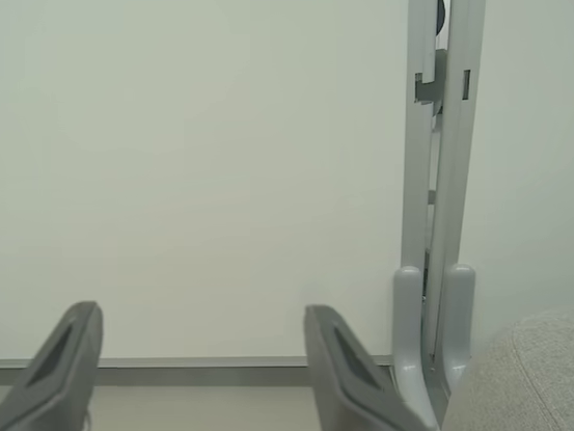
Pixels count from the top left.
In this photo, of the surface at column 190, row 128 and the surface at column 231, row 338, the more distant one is the surface at column 231, row 338.
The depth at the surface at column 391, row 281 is 31.2 inches.
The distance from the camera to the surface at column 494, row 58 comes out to 27.0 inches.
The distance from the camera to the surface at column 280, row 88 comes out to 27.5 inches.
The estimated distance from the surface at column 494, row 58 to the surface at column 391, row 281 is 12.4 inches.
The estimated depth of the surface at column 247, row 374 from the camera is 36.1 inches.
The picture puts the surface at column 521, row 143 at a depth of 28.3 inches.
